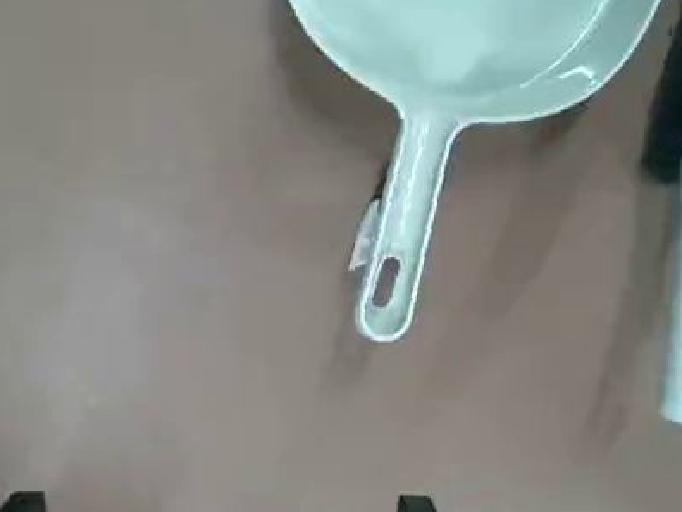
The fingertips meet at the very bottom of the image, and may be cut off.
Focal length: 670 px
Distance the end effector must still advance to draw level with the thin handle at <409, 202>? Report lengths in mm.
I'd say 226 millimeters.

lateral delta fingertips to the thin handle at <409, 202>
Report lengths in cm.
8.6 centimeters to the right or so.

